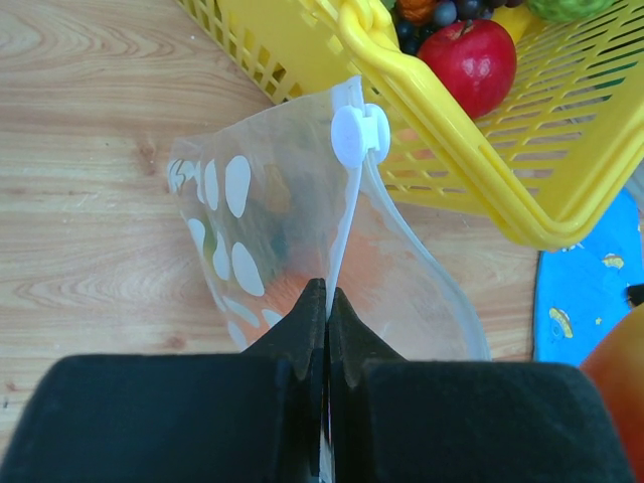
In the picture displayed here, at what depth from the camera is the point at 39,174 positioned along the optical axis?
0.32 meters

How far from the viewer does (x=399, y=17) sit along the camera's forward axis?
38.1 cm

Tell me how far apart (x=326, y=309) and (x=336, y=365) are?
0.04 metres

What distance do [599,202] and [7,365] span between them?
43.8 cm

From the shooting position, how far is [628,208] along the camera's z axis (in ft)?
1.72

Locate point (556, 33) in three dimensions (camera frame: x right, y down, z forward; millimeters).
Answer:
(204, -188, 346)

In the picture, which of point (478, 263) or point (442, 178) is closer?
point (442, 178)

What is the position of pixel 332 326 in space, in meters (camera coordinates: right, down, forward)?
(0.001, 0.021, 0.102)

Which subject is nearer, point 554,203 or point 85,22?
point 554,203

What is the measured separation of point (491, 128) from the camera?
312 millimetres

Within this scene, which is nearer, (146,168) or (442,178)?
(442,178)

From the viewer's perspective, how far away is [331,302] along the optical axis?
122mm

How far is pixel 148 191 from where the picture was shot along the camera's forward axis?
35.0 cm

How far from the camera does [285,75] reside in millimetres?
286

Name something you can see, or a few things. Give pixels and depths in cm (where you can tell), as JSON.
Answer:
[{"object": "red apple", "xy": [475, 60], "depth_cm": 30.1}, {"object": "white slider", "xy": [357, 133]}]

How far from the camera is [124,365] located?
3.4cm

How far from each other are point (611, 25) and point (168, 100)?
14.14 inches

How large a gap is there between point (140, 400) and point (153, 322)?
35.9cm
